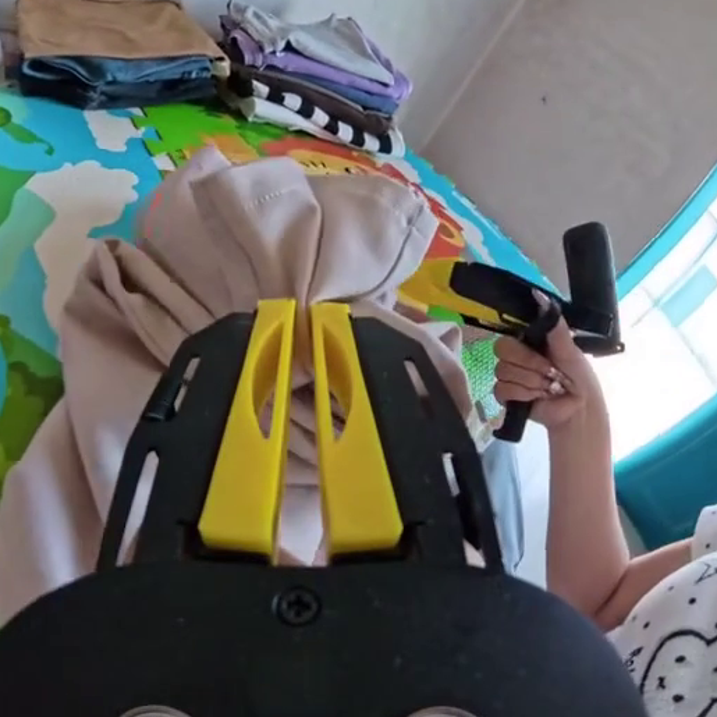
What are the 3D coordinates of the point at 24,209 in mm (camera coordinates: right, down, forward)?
(-299, -124, 250)

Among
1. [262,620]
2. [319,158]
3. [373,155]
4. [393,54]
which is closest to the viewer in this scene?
[262,620]

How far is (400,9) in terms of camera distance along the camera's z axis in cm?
89.9

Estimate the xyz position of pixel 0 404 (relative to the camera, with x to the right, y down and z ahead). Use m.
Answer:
(-0.215, 0.038, 0.176)

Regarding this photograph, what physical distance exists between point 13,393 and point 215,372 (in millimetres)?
203

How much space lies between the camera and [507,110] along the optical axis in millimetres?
1341

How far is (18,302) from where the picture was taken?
0.212 m

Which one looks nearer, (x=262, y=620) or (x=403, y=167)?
(x=262, y=620)

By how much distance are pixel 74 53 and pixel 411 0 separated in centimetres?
107.4

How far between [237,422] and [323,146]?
70.5cm

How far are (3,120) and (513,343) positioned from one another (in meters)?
0.602

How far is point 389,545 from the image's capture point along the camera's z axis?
67mm

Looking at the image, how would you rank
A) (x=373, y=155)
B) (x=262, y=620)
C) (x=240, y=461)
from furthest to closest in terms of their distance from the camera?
1. (x=373, y=155)
2. (x=240, y=461)
3. (x=262, y=620)

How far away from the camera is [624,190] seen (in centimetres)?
120.6

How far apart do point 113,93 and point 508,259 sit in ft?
2.474

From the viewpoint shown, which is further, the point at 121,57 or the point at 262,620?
the point at 121,57

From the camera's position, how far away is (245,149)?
1.666 ft

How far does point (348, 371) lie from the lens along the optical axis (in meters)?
0.097

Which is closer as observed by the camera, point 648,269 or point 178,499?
point 178,499

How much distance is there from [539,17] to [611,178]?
2.366ft

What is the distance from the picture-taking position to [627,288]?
1393mm

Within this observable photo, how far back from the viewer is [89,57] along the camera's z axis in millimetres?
326

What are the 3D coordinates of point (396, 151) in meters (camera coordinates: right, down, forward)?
(0.088, -0.426, 0.742)
